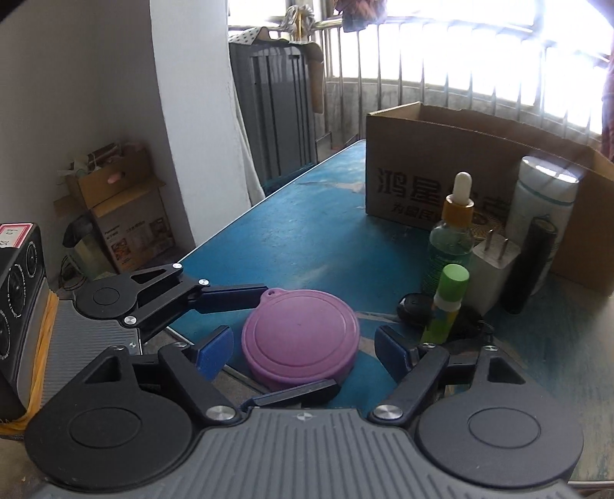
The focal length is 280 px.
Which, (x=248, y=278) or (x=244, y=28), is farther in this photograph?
(x=244, y=28)

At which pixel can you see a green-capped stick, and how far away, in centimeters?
(446,303), 13.8 centimeters

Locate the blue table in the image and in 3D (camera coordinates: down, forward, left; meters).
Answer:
(307, 230), at (-0.032, 0.299, -0.002)

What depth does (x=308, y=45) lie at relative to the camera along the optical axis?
104.8 cm

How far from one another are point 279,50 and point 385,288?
1.209m

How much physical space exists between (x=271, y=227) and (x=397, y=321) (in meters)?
0.179

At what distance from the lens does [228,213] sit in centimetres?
108.9

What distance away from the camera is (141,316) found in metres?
0.134

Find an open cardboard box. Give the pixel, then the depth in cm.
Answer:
[406, 168], 24.7 cm

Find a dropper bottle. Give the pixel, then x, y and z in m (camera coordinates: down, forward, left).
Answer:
[450,238], at (-0.014, 0.164, -0.092)

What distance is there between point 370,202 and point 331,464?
0.281 meters

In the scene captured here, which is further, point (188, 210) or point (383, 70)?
point (383, 70)

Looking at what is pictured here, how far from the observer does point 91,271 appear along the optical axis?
87.0 centimetres

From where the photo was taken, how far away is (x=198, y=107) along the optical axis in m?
0.794

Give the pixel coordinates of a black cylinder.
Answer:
(532,264)

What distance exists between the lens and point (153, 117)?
74.4cm

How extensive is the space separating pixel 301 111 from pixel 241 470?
4.648 ft

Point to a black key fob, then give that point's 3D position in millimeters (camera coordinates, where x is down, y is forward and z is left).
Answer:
(415, 307), at (31, 179, -73)

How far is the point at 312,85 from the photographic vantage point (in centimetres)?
121.6

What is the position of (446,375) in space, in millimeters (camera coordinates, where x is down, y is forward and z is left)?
(37, 76, -44)

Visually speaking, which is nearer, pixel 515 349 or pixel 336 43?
pixel 515 349

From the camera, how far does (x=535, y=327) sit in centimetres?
16.2

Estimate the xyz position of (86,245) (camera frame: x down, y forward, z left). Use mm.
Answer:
(-54, 845, 836)
